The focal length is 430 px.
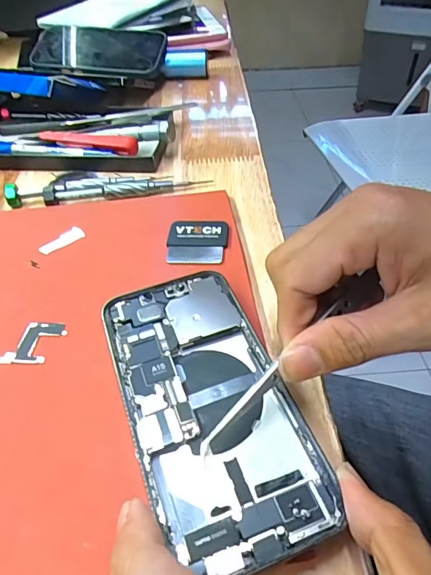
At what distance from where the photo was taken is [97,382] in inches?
8.46

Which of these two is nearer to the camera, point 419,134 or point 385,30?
point 419,134

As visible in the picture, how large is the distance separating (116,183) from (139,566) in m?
0.279

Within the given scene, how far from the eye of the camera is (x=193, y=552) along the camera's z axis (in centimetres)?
15.6

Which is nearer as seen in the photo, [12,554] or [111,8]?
[12,554]

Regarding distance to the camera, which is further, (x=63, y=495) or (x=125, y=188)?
(x=125, y=188)

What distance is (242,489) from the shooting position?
0.174m

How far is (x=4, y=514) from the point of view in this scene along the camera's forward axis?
0.565ft

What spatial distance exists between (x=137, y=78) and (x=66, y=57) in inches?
3.20

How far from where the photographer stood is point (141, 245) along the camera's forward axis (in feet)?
0.930

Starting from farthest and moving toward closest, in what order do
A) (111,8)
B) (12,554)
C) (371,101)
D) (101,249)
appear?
(371,101)
(111,8)
(101,249)
(12,554)

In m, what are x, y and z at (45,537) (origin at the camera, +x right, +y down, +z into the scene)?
(-0.065, 0.096, 0.166)

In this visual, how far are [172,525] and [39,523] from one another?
0.173 ft

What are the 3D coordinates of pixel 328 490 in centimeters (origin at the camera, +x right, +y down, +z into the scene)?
(4.4, 8.0, 17.0)

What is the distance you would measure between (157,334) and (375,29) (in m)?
1.709

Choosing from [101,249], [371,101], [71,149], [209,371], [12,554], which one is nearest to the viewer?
[12,554]

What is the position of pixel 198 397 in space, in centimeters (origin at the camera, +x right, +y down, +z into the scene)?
(-0.8, 5.2, 20.4)

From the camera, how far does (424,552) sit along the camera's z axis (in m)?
0.140

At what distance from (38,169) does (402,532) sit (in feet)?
1.177

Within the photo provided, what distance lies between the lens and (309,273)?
182 mm

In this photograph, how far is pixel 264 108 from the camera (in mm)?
1843

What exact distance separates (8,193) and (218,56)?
346 millimetres

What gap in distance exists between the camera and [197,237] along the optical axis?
28.6 centimetres
